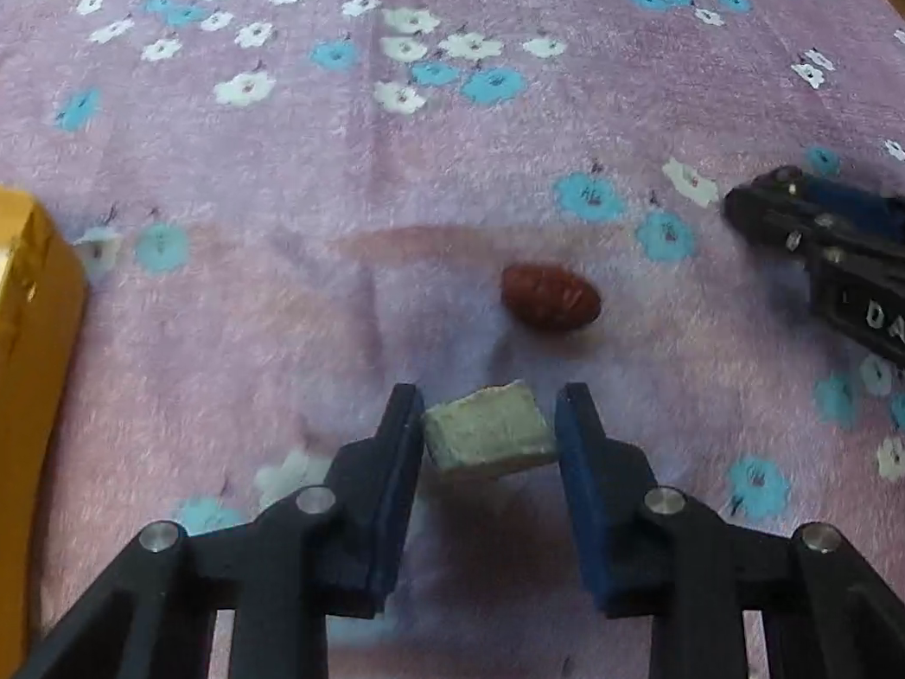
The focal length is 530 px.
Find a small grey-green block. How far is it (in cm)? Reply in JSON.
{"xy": [493, 432], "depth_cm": 10.2}
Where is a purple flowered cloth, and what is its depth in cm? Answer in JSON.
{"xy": [296, 96], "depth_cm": 19.5}
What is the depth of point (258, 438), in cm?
12.8
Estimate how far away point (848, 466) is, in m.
0.14
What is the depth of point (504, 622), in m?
0.11
